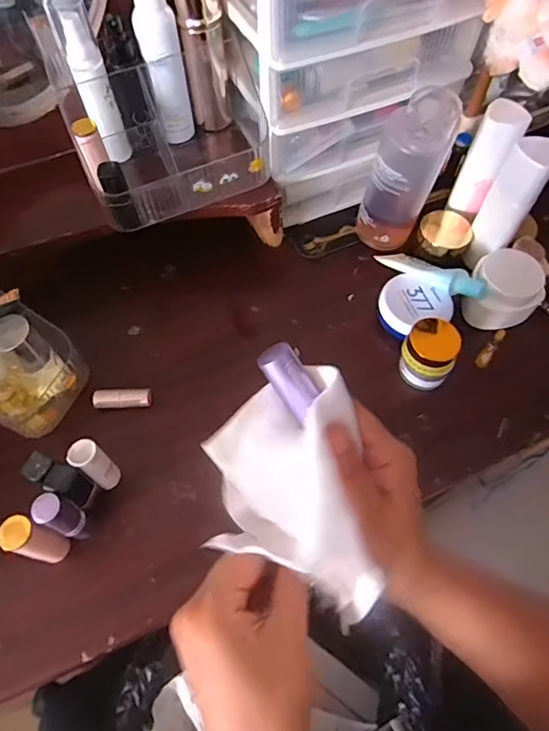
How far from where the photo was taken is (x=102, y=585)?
414mm

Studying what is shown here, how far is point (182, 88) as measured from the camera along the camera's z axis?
0.485m

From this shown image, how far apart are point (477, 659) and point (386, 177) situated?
388 mm

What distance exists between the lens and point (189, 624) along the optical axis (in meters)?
0.252

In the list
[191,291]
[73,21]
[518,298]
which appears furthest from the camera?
[191,291]

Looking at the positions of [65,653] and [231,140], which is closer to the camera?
[65,653]

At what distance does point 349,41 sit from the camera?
40.5cm

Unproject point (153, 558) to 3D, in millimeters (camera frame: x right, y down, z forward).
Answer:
(-99, 155, 420)

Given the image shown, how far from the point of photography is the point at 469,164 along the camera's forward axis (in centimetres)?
49.9

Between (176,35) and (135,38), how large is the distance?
0.039m

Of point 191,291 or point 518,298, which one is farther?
point 191,291

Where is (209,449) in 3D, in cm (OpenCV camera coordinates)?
(-3.4, 4.2, 26.1)

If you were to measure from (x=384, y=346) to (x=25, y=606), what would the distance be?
1.296 ft

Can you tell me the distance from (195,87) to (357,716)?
638 mm

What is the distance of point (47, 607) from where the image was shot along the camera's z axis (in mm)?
413

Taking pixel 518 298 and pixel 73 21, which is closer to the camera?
pixel 73 21

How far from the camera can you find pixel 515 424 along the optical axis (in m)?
0.481

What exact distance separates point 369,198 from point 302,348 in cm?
17.9

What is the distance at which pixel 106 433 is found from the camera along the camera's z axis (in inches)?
18.52

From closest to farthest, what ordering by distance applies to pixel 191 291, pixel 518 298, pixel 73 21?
1. pixel 73 21
2. pixel 518 298
3. pixel 191 291

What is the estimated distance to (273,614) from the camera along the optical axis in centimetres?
26.3

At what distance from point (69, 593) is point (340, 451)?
0.936 ft

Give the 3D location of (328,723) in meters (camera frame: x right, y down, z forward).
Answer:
(0.046, 0.306, 0.464)
